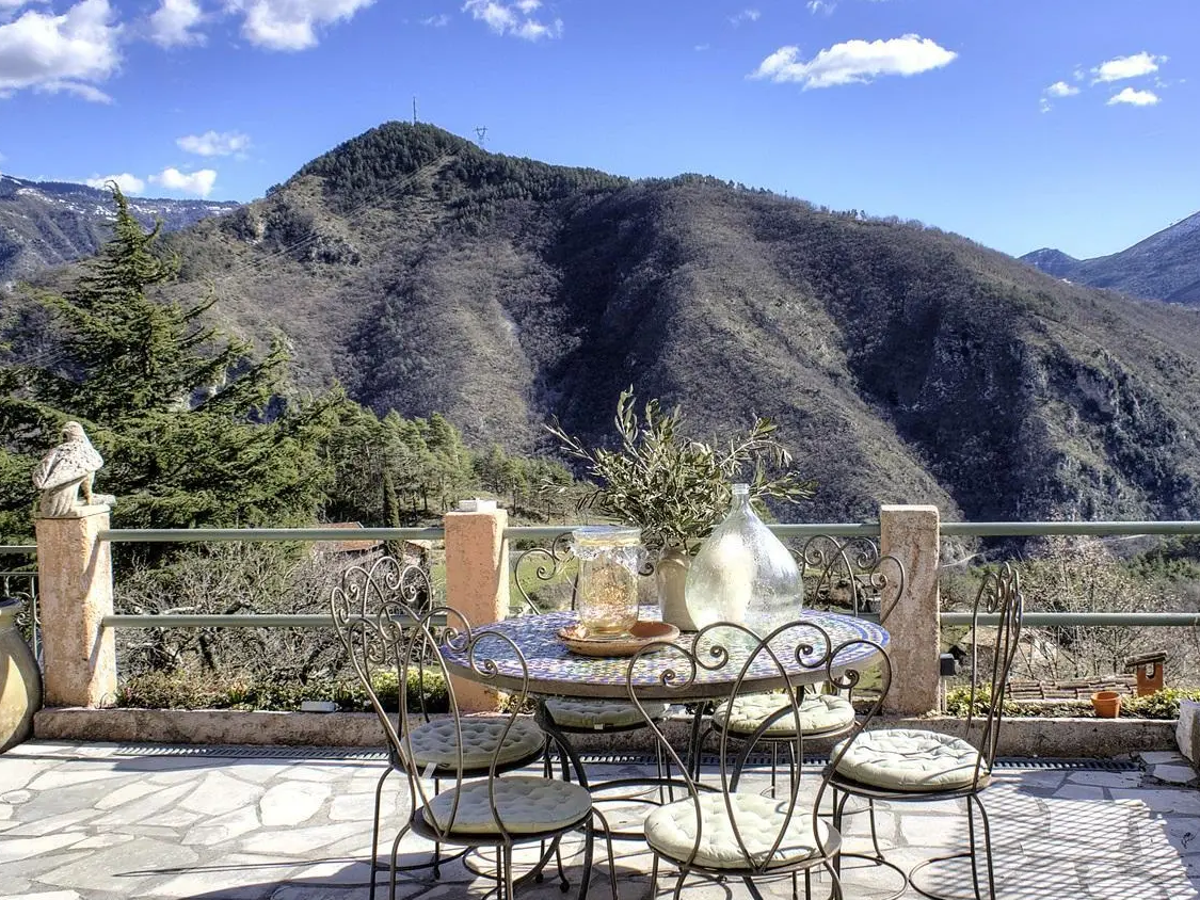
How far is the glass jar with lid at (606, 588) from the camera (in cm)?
298.6
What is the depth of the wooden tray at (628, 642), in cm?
289.8
